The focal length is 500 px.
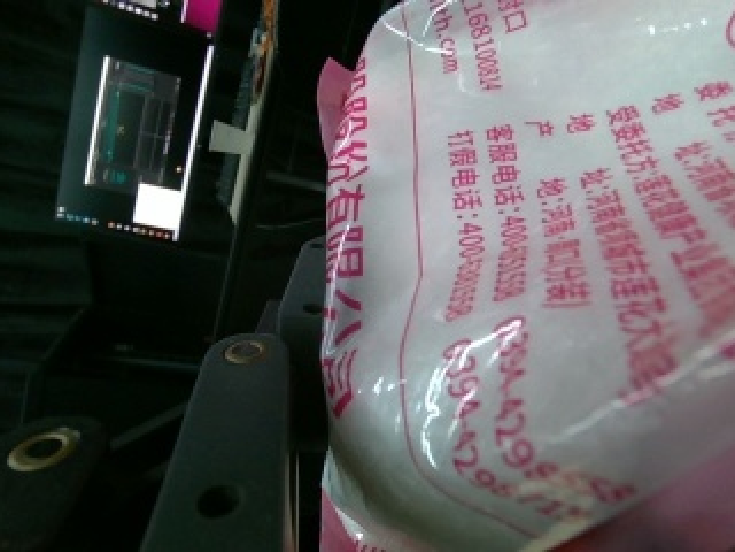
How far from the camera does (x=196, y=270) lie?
1884 millimetres

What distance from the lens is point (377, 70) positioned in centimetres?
10.1

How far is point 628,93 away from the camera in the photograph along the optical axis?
79 mm

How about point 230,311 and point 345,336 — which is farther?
point 230,311

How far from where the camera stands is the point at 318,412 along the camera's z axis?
0.267 ft

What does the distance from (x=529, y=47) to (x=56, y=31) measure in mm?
2125

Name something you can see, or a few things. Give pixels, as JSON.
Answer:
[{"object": "glossy film", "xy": [589, 286]}]

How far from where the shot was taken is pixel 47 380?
160.8cm

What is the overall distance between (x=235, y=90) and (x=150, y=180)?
0.396 meters

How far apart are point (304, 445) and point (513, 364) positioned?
1.46 inches

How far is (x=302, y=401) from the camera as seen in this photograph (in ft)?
0.269

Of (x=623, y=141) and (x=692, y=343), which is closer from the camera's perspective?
(x=692, y=343)

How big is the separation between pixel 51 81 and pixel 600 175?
2.133 metres

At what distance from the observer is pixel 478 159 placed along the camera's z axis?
85mm

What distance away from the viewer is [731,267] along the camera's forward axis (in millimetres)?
57

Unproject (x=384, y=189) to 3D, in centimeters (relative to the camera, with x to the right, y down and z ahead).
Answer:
(0.3, -1.5, 8.9)

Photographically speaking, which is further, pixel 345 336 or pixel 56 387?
pixel 56 387

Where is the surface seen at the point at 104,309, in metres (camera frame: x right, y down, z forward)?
(-0.985, 0.125, 1.905)
